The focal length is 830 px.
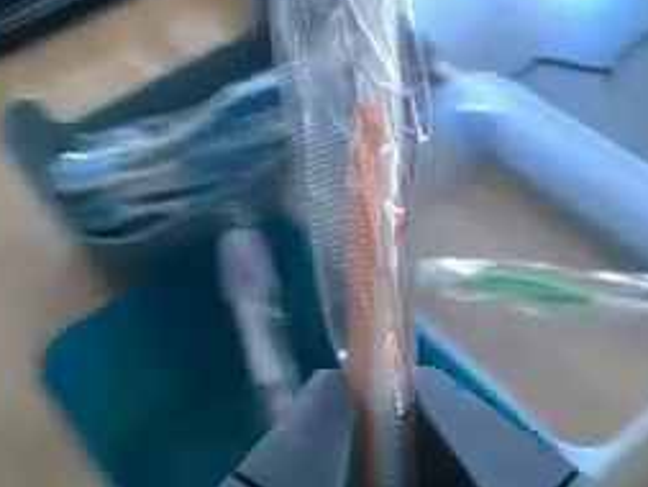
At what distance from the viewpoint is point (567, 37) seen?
6.392 ft

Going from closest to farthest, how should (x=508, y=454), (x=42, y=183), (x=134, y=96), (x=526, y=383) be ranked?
(x=508, y=454)
(x=526, y=383)
(x=42, y=183)
(x=134, y=96)

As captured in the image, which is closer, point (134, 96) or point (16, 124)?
point (16, 124)

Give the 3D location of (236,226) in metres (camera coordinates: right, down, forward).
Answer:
(-0.037, -0.007, 0.353)

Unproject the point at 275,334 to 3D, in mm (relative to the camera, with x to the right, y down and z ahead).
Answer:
(-20, 37, 335)

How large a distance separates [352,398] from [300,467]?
0.019 m

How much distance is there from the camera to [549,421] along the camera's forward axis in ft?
1.150

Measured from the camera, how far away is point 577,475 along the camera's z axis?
0.244ft

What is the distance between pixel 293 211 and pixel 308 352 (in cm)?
6.7

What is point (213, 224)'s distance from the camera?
0.358 meters

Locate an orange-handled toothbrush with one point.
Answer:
(347, 180)

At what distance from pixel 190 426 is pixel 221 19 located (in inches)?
13.20

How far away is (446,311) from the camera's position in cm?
39.1

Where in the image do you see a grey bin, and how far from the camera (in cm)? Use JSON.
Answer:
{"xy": [124, 155], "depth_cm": 44.3}

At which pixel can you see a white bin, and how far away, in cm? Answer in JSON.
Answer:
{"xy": [598, 216], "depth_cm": 39.4}

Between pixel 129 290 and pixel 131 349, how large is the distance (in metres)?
0.028

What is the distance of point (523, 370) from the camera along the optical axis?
370mm

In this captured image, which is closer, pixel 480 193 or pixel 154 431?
pixel 154 431

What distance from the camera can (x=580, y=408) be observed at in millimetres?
351

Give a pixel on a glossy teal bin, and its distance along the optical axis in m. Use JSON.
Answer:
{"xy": [154, 398], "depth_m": 0.382}

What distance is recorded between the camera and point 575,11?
6.615ft
